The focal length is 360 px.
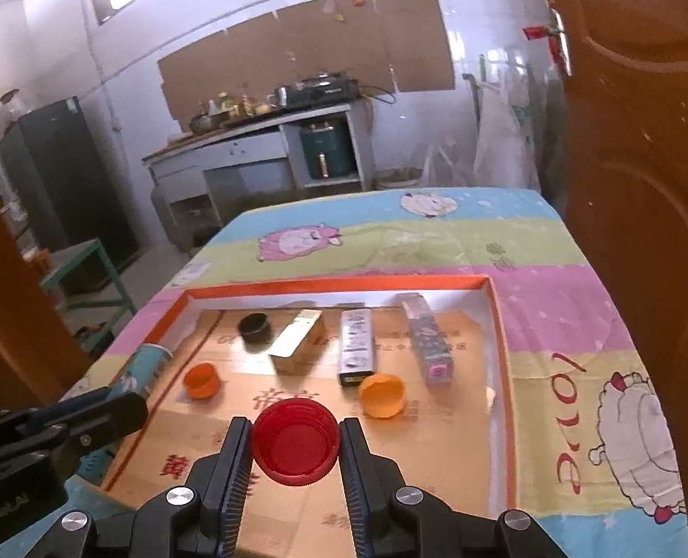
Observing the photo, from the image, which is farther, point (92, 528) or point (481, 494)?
point (481, 494)

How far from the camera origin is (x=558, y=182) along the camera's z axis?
125.9 cm

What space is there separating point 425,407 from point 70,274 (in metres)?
2.710

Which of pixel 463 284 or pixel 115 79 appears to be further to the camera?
pixel 115 79

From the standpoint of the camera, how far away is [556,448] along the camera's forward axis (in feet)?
0.561

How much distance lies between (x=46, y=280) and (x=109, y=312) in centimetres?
67.5

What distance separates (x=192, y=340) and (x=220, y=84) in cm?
216.0

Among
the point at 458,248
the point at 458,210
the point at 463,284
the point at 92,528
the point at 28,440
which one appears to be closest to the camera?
the point at 92,528

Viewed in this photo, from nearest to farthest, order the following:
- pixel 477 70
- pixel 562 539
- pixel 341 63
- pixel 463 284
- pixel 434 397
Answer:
pixel 562 539
pixel 434 397
pixel 463 284
pixel 477 70
pixel 341 63

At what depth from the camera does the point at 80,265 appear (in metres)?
2.051

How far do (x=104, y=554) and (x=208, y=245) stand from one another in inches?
21.51

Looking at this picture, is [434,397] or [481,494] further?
[434,397]

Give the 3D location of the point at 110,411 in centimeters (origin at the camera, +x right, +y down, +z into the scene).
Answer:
(-10.0, 5.5, 12.2)

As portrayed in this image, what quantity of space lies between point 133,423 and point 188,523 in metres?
0.092

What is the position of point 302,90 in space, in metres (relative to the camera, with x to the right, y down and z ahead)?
(-0.158, -0.870, 1.465)

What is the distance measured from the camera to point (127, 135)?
2.225 metres

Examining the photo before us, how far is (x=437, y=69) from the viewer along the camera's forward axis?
1678 millimetres

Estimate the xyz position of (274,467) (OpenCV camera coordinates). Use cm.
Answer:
(-2.2, 6.3, 10.6)

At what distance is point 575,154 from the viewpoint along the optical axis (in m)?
0.762

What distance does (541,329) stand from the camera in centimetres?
26.1

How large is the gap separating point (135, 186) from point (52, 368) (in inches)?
105.29

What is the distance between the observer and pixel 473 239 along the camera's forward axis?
0.405 m

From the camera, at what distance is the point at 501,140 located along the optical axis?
1201 mm
